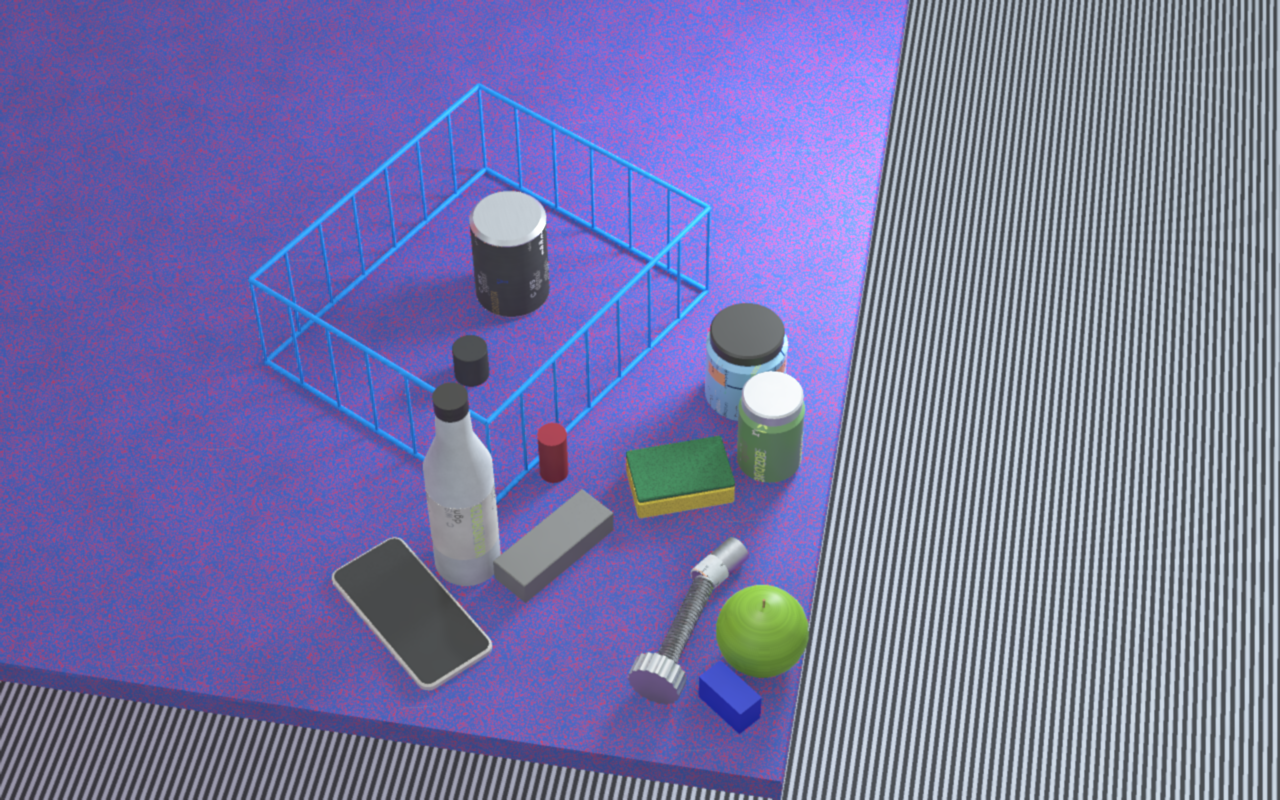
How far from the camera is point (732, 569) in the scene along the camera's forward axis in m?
2.08

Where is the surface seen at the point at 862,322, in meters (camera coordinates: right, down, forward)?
(0.318, -0.111, 3.315)

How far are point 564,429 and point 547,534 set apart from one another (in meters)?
0.10

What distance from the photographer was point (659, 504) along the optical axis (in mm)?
2127

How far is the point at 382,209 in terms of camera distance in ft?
7.87

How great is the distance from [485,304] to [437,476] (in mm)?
351

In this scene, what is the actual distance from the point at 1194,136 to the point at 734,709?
1883 mm

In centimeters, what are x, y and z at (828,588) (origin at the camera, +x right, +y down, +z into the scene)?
(24.5, 24.5, 301.9)

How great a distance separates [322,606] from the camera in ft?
6.82

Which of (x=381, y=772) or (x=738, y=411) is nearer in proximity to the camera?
(x=738, y=411)

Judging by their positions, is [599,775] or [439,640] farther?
[599,775]

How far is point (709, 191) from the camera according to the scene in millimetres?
2411

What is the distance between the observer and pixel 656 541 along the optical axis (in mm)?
2123

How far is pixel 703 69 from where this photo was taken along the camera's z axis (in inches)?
99.67

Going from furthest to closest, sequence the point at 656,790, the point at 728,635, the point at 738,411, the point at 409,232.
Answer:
the point at 656,790, the point at 409,232, the point at 738,411, the point at 728,635

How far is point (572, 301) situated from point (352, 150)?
0.32 metres

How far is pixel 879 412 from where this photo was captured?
126.30 inches
